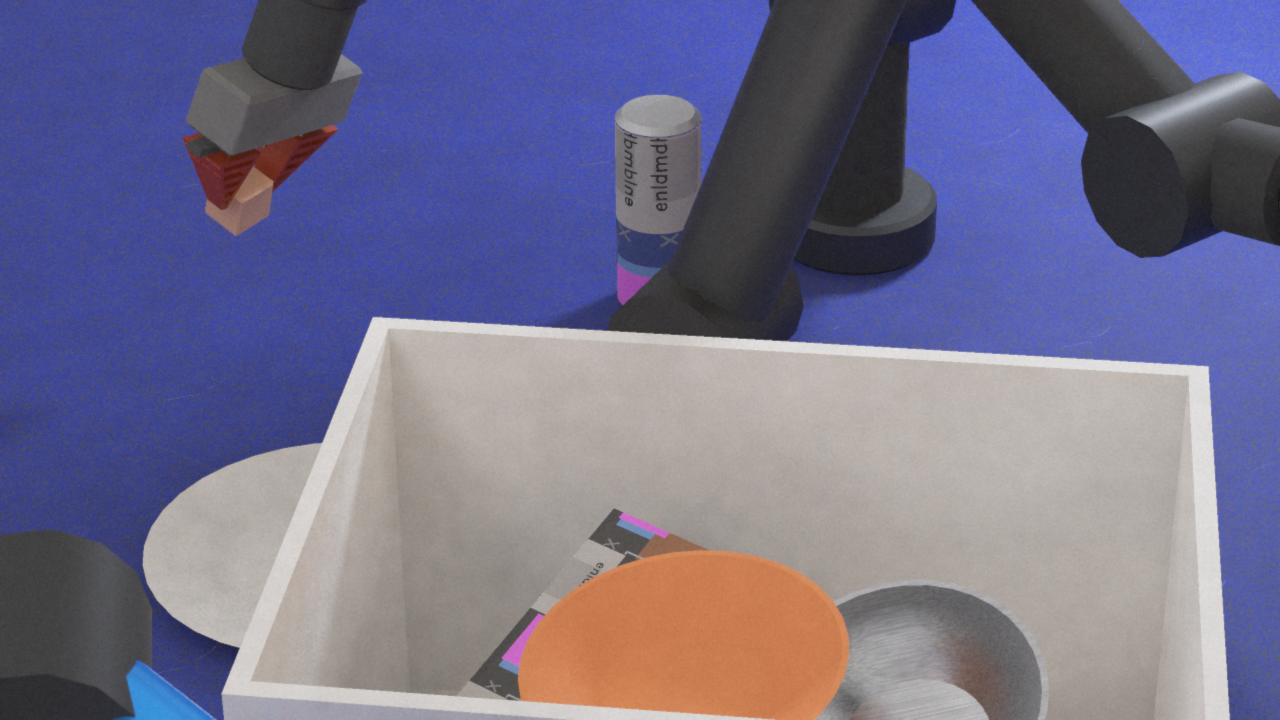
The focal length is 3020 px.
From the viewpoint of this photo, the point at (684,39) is two hundred twenty-five centimetres away.
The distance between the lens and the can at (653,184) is one hundred eighty-four centimetres.
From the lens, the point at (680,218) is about one hundred eighty-six centimetres away.
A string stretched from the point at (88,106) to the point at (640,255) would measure fifty centimetres.
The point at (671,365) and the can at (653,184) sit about forty-one centimetres from each other.
